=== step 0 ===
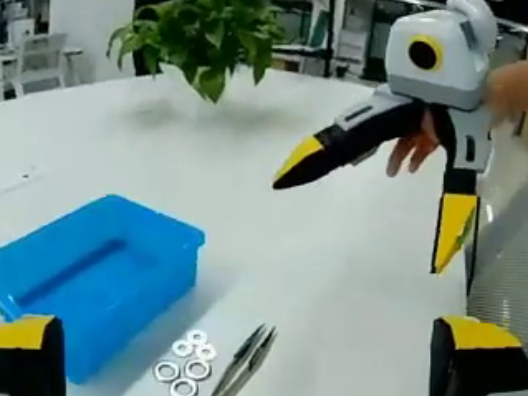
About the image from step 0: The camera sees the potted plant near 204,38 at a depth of 66.3 centimeters.
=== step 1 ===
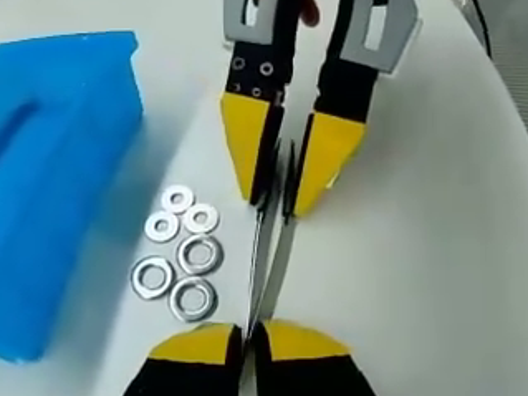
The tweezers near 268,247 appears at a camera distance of 14.8 centimeters.
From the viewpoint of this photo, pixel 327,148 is 13.4 centimeters away.
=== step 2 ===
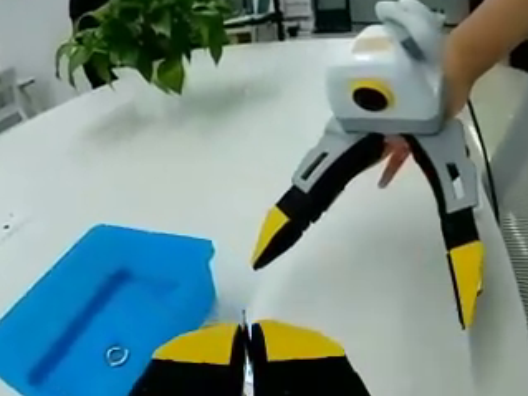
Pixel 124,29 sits 59.3 centimeters from the camera.
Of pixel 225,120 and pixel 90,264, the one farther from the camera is pixel 225,120.
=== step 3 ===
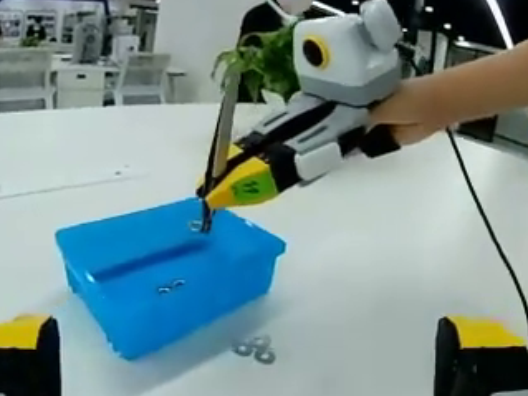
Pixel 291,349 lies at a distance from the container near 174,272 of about 13.4 centimeters.
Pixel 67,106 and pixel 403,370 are 271.9 centimeters apart.
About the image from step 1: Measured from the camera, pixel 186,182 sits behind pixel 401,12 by 5.4 centimeters.
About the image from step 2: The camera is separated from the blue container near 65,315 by 24.3 centimeters.
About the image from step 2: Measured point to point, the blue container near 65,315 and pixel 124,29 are 56.7 centimeters apart.
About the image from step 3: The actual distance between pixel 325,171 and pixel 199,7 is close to 341.2 centimeters.
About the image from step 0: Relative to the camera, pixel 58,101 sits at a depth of 85.7 centimeters.
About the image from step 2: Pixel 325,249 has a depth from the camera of 31.9 centimeters.
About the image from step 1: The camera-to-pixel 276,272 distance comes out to 14.2 centimeters.
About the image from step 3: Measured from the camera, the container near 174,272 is 32.0 centimeters away.
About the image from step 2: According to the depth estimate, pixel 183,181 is 46.2 centimeters from the camera.
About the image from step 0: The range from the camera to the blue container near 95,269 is 30.0 centimeters.
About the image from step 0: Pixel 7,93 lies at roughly 216.6 centimeters from the camera.
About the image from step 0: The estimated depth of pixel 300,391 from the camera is 22.0 centimeters.
